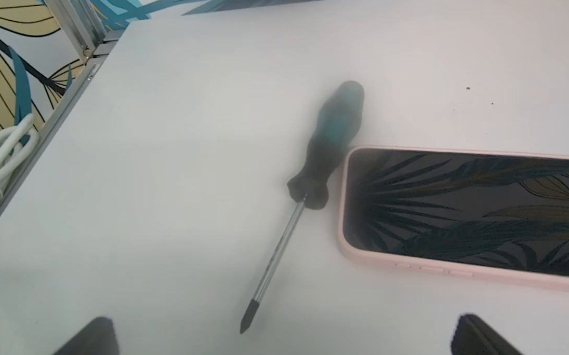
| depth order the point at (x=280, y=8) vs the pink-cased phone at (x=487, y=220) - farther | point at (x=280, y=8) |
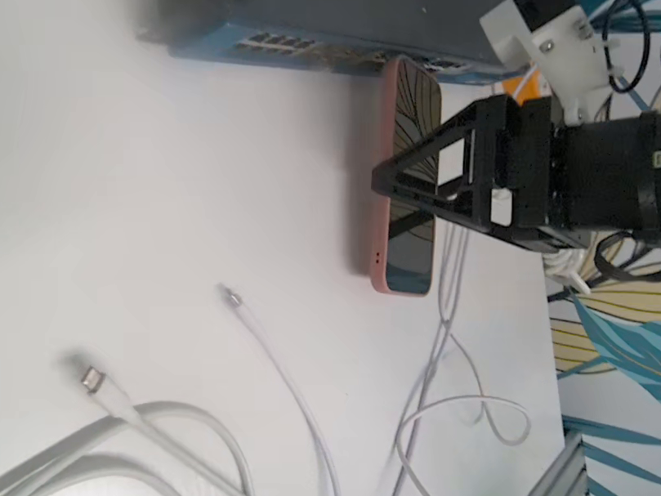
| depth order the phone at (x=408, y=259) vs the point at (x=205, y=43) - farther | phone at (x=408, y=259) |
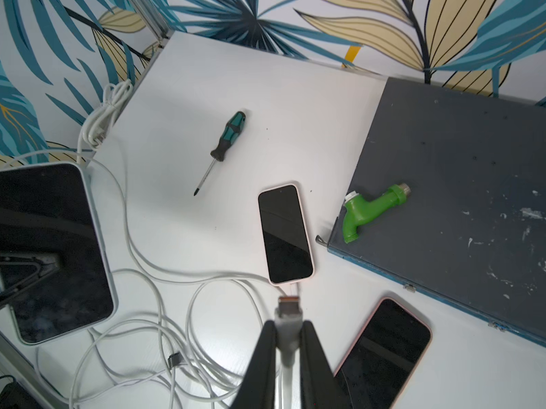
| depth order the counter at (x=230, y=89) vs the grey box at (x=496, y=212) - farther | counter |
